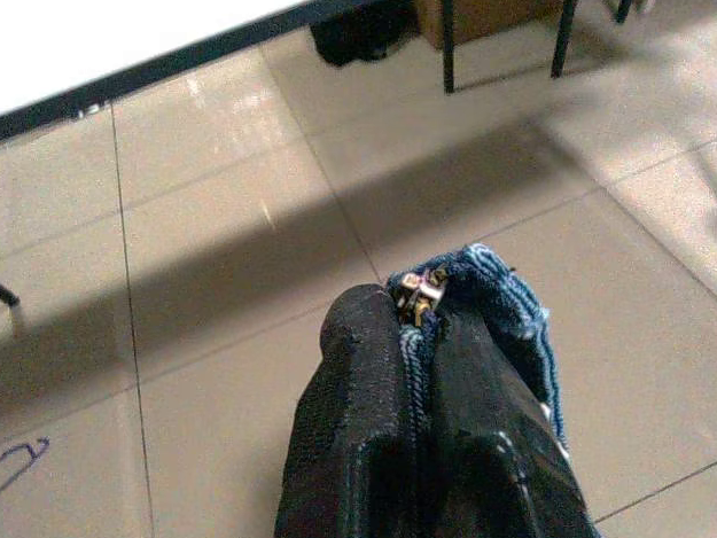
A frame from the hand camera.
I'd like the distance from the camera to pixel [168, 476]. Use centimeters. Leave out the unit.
85.8
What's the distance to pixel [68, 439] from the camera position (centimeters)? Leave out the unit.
91.6
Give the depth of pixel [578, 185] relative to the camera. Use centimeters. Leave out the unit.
107.1
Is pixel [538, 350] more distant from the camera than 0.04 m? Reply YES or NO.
YES.
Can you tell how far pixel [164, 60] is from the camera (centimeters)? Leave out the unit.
29.0
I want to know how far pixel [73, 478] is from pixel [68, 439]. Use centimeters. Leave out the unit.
8.0
